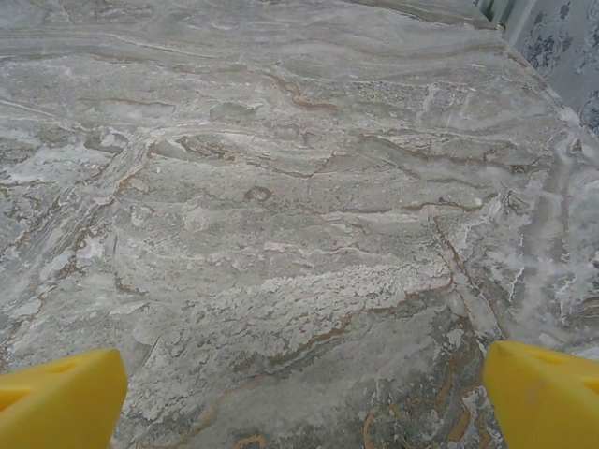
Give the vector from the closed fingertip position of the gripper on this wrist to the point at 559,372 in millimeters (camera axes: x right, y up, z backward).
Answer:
(50, 6, 21)

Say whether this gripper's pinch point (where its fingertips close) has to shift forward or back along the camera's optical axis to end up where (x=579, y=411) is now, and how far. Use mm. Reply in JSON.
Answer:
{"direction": "back", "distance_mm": 30}

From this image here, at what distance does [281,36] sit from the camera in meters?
0.317

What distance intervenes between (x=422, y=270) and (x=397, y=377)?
2.12 inches

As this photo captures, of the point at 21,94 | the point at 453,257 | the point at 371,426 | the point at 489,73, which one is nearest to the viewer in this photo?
the point at 371,426

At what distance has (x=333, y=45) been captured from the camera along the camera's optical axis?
311mm

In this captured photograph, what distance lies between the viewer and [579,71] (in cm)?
33.5

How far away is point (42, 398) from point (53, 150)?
0.198 metres

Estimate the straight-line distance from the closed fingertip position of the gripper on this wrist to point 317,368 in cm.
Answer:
5.9

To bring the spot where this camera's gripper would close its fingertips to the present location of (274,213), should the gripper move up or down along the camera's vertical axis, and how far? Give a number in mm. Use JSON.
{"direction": "up", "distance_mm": 41}

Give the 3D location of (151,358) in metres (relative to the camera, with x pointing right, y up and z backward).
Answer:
(-0.060, -0.054, -0.147)

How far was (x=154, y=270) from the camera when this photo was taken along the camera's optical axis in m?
0.171

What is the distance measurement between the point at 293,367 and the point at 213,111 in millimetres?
177

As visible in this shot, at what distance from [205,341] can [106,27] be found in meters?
0.304

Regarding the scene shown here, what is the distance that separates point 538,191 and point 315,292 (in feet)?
0.494

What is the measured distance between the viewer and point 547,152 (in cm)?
23.7

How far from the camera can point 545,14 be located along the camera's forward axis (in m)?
0.374

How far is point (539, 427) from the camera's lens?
0.074 m

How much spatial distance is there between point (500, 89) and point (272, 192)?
8.09 inches

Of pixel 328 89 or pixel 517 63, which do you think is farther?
pixel 517 63

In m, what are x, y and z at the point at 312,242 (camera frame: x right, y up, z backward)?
(0.006, -0.009, -0.185)

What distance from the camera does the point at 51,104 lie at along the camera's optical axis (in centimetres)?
24.6

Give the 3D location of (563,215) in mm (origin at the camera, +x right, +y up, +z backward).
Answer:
(148, 5, -203)

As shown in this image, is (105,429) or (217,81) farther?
(217,81)

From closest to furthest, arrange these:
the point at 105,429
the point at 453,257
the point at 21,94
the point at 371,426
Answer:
the point at 105,429 < the point at 371,426 < the point at 453,257 < the point at 21,94

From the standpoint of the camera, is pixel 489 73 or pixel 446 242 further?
pixel 489 73

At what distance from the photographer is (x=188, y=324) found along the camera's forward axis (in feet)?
0.513
